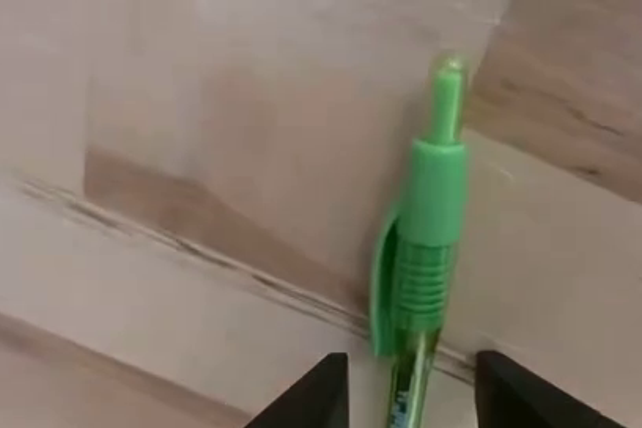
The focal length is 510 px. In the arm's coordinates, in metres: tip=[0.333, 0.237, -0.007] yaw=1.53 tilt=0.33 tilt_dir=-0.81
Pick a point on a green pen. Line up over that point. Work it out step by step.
Green pen: at (411, 329)
Going straight down, the gripper lands at: (412, 371)
Gap right in the image ≈ -0.001 m
Gap up in the image ≈ 0.016 m
Image right, in the arm's axes = (cos(yaw), sin(yaw)) = (cos(1.53), sin(1.53)) = (0.041, 0.999)
Image up, in the arm's axes = (-sin(yaw), cos(yaw)) = (-0.999, 0.041)
Move = gap right · image right + gap up · image up = -0.001 · (0.041, 0.999) + 0.016 · (-0.999, 0.041) = (-0.016, 0.000) m
Goal = tip + move = (0.333, 0.237) + (-0.016, 0.000) = (0.317, 0.237) m
Distance to move = √((-0.016)² + 0.000²) = 0.016 m
Lined up already (within 0.02 m)? 0.016 < 0.02, so yes
